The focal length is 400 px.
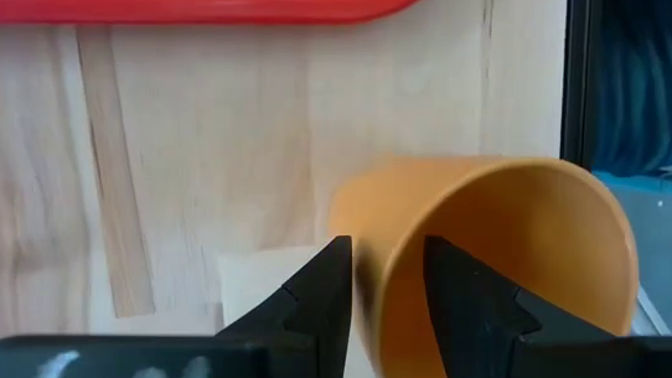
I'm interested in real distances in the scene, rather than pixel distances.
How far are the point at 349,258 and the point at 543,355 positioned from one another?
0.05m

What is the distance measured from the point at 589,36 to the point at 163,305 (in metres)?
0.28

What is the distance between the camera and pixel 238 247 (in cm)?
21.1

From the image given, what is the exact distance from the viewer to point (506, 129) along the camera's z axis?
0.23m

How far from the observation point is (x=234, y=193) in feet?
0.66

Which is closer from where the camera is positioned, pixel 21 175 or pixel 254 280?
pixel 21 175

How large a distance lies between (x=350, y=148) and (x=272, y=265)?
0.07 m

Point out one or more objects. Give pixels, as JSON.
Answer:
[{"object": "orange cup", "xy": [501, 268]}]

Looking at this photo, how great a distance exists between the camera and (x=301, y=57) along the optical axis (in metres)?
0.19

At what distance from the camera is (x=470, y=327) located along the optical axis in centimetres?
7.4

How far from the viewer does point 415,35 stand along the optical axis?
0.654 ft

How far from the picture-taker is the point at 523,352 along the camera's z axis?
0.181ft

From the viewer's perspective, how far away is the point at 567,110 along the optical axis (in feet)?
0.75

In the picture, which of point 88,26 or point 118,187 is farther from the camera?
point 118,187

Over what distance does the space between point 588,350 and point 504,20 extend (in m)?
0.21

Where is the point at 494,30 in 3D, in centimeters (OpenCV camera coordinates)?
(8.6, -8.6, 21.1)

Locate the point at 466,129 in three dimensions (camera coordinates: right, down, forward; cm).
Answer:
(7.3, -3.3, 22.0)
